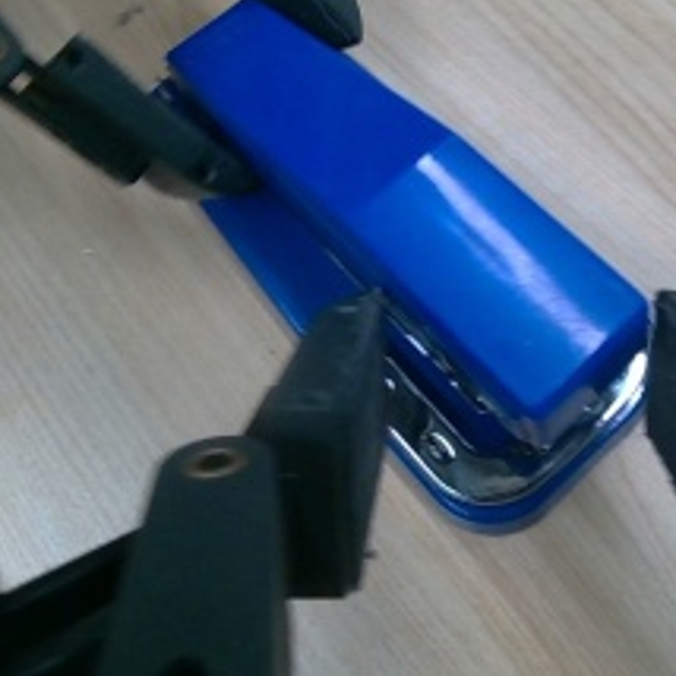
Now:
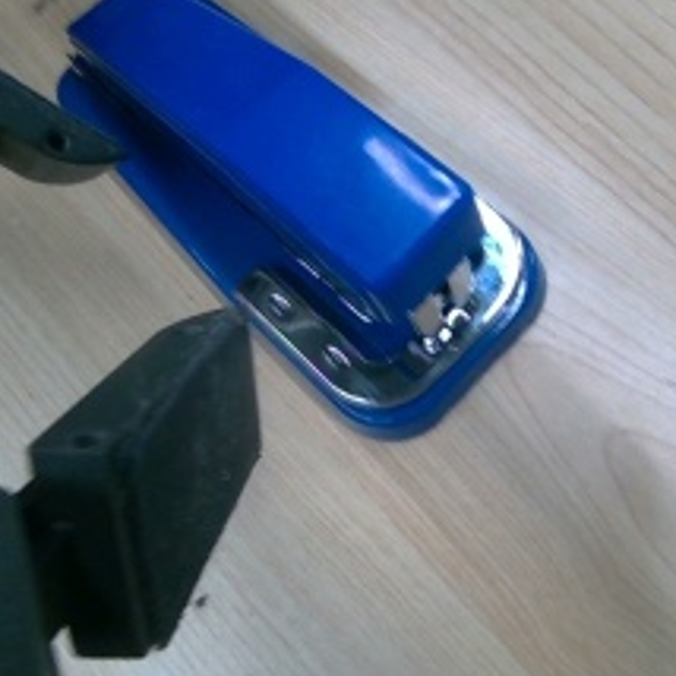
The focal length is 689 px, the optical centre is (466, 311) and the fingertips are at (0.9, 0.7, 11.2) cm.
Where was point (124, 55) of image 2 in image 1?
[235, 96]
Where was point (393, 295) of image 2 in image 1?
[545, 417]
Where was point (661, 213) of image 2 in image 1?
out of view
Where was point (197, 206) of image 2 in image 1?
[290, 257]
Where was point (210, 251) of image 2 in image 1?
[298, 305]
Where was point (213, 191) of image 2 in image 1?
[313, 245]
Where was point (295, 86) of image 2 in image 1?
[436, 158]
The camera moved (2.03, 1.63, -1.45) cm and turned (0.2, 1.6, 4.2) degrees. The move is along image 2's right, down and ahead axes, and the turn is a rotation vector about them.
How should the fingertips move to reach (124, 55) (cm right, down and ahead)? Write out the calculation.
Match in image 1: (235, 96)
Lens distortion: small
Corrected for the turn = (235, 96) rotated by (-0.2, -1.6, -4.2) degrees = (198, 115)
Disparity in x = 198 - 124 = 74 px
Pixels from centre = 198 - 466 = -268 px
Depth = (focal length · move right - pixels from centre · move ahead) / disparity = (689 · 2.03 - (-268) · (-1.45)) / 74 = (1398.67 - 388.6) / 74 = 1010.07 / 74 = 13.6 cm
Right of the camera = (x - centre x) · depth / focal length = (124 - 466) · 13.6 / 689 = -6.8 cm
Down from the camera = (y - centre y) · depth / focal length = (55 - 311) · 13.6 / 689 = -5.1 cm
Offset = (right, down, depth) - fingertips = (-6.8, -5.1, 13.6) - (0.9, 0.7, 11.2) = (-7.7, -5.8, 2.4) cm
Would the fingertips close on that exact spot? no
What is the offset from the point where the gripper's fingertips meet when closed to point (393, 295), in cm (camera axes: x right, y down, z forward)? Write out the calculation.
Match in image 1: (545, 417)
Lens distortion: small
Corrected for the turn = (545, 417) rotated by (-0.2, -1.6, -4.2) degrees = (533, 414)
Disparity in x = 533 - 393 = 140 px
Pixels from centre = 533 - 466 = 67 px
Depth = (focal length · move right - pixels from centre · move ahead) / disparity = (689 · 2.03 - 67 · (-1.45)) / 140 = (1398.67 - (-97.15)) / 140 = 1495.82 / 140 = 10.7 cm
Right of the camera = (x - centre x) · depth / focal length = (393 - 466) · 10.7 / 689 = -1.1 cm
Down from the camera = (y - centre y) · depth / focal length = (295 - 311) · 10.7 / 689 = -0.2 cm
Offset = (right, down, depth) - fingertips = (-1.1, -0.2, 10.7) - (0.9, 0.7, 11.2) = (-2.0, -0.9, -0.5) cm
Would the fingertips close on that exact spot? maybe
